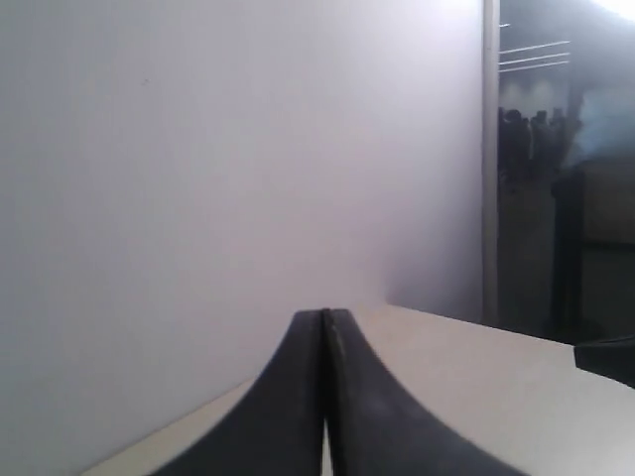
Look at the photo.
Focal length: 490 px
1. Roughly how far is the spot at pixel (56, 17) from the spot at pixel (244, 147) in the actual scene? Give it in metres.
0.317 metres.
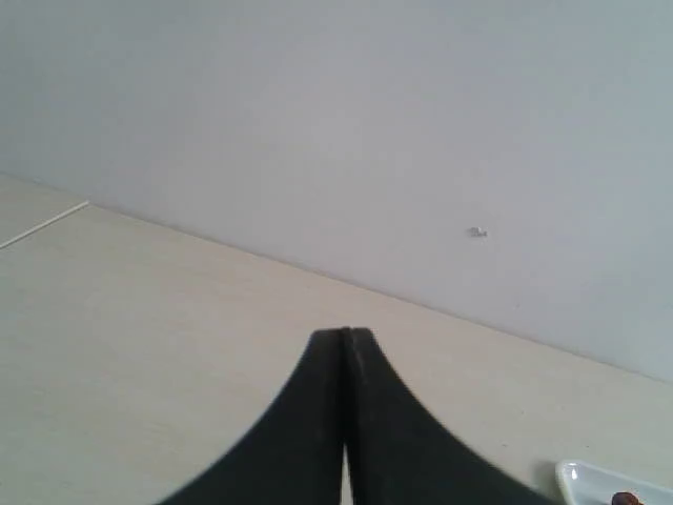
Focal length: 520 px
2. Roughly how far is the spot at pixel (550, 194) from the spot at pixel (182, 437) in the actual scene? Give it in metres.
0.499 metres.
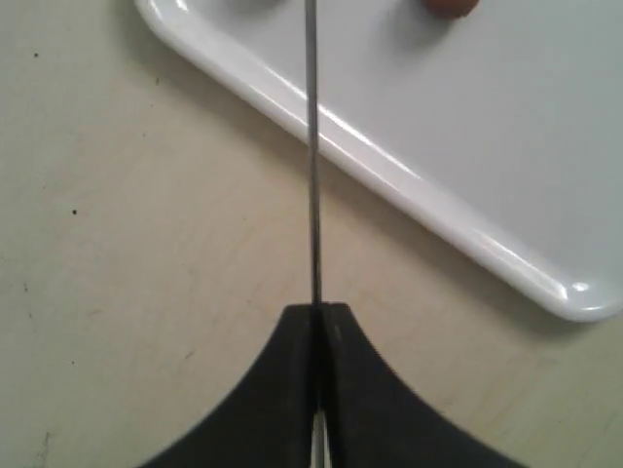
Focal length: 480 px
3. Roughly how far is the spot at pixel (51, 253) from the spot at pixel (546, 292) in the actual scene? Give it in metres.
0.215 metres.
